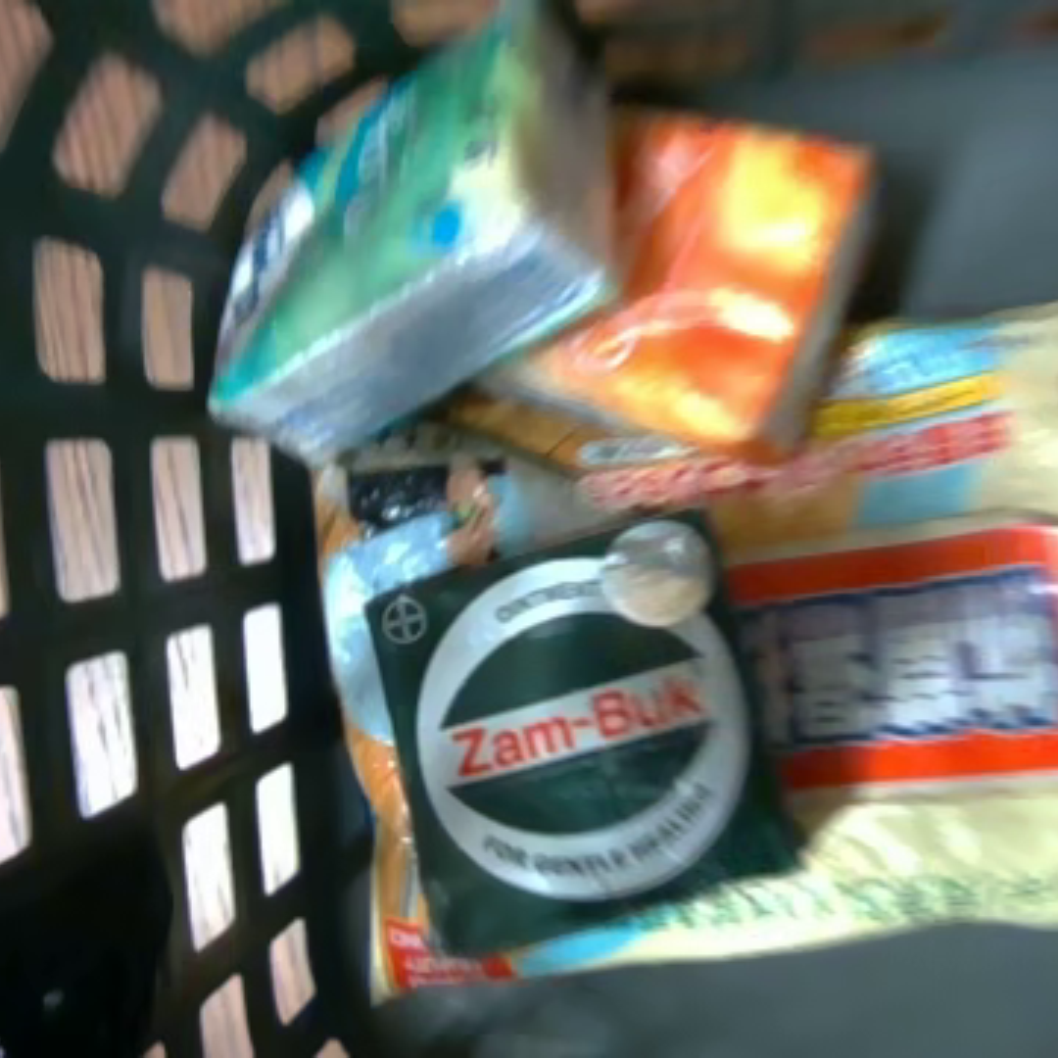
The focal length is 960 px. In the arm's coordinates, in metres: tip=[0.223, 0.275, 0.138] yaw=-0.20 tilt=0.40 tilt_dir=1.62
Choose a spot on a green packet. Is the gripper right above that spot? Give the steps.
Green packet: pixel (589, 777)
Going straight down, the gripper lands at: (646, 713)
Offset right in the image ≈ -0.009 m
Offset up in the image ≈ -0.011 m
Image right, in the arm's axes = (cos(yaw), sin(yaw)) = (cos(-0.20), sin(-0.20)) = (0.980, -0.199)
Image up, in the arm's axes = (-sin(yaw), cos(yaw)) = (0.199, 0.980)
Move = offset right * image right + offset up * image up = -0.009 * (0.980, -0.199) + (-0.011) * (0.199, 0.980) = (-0.011, -0.009) m
New position = tip + move = (0.223, 0.275) + (-0.011, -0.009) = (0.212, 0.266) m
Length of the move = sqrt((-0.011)^2 + (-0.009)^2) = 0.014 m
Lined up (within 0.02 m)? 0.014 < 0.02, so yes
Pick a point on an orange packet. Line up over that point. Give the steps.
Orange packet: pixel (695, 368)
Going straight down, the gripper lands at: (646, 713)
Offset right in the image ≈ 0.007 m
Offset up in the image ≈ 0.056 m
Image right, in the arm's axes = (cos(yaw), sin(yaw)) = (cos(-0.20), sin(-0.20)) = (0.980, -0.199)
Image up, in the arm's axes = (-sin(yaw), cos(yaw)) = (0.199, 0.980)
Move = offset right * image right + offset up * image up = 0.007 * (0.980, -0.199) + 0.056 * (0.199, 0.980) = (0.018, 0.053) m
New position = tip + move = (0.223, 0.275) + (0.018, 0.053) = (0.241, 0.328) m
Length of the move = sqrt(0.018^2 + 0.053^2) = 0.056 m
Already lined up (within 0.02 m)? 0.056 >= 0.02, so no
